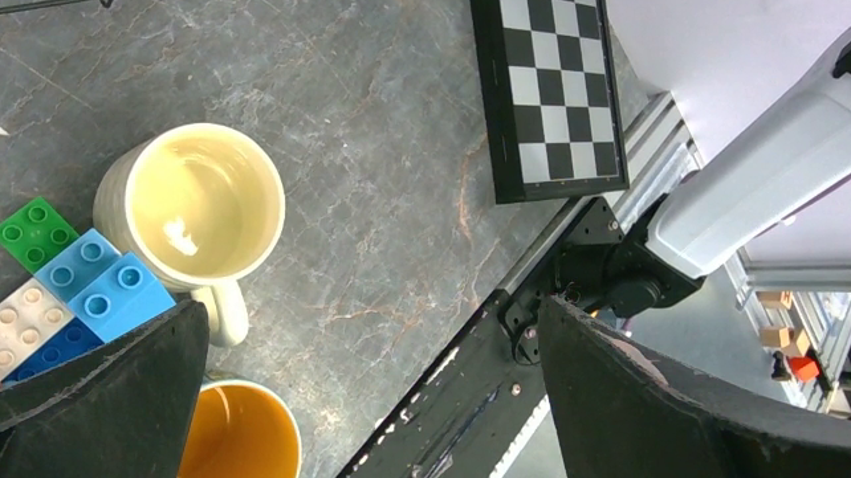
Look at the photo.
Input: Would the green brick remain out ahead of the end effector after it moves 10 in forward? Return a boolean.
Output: False
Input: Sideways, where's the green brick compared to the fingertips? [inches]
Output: Left: 7.2 in
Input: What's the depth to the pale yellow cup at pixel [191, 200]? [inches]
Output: 15.4 in
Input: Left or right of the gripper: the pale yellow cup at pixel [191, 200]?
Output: Left
